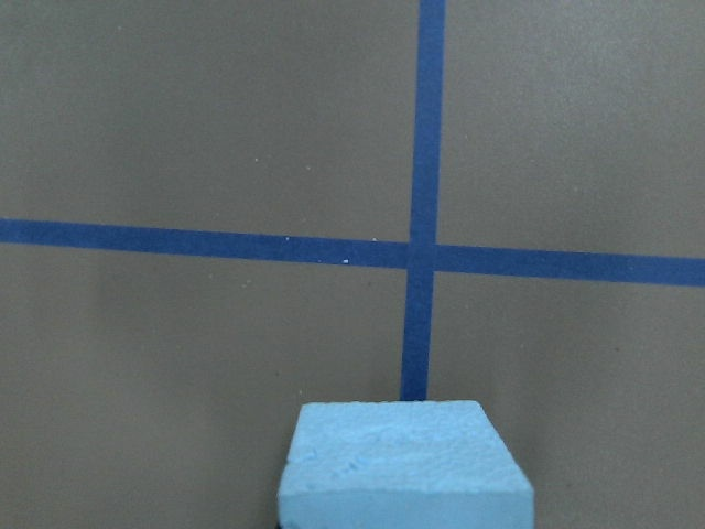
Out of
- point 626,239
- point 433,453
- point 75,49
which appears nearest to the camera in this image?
point 433,453

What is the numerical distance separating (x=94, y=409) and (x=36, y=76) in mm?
138

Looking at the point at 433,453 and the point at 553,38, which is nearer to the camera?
the point at 433,453

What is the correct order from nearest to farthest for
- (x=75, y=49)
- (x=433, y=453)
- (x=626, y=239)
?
(x=433, y=453)
(x=626, y=239)
(x=75, y=49)

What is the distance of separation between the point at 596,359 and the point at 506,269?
45 millimetres

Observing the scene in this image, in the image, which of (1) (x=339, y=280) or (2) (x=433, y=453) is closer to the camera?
(2) (x=433, y=453)

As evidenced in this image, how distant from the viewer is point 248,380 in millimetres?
194

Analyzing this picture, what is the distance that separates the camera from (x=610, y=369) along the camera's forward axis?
182 millimetres

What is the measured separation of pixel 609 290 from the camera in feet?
0.602

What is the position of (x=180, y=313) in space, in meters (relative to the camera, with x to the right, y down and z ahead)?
(-0.067, 0.020, 0.198)

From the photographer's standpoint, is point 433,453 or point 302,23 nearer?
point 433,453

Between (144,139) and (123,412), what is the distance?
108 mm

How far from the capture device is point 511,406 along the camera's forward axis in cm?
18.5

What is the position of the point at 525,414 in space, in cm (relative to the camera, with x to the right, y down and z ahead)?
(6.3, 5.5, 18.4)

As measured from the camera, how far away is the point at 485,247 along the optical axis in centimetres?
18.9

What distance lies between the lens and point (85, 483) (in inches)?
7.81

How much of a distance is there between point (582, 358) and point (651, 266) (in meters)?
0.041

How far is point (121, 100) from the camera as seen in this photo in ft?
0.672

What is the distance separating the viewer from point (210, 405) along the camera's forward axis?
0.195 meters

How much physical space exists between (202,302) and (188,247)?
0.073 ft

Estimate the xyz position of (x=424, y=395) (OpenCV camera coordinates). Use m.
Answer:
(0.027, 0.049, 0.188)

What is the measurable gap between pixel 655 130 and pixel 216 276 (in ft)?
0.566

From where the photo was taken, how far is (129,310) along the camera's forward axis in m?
0.200
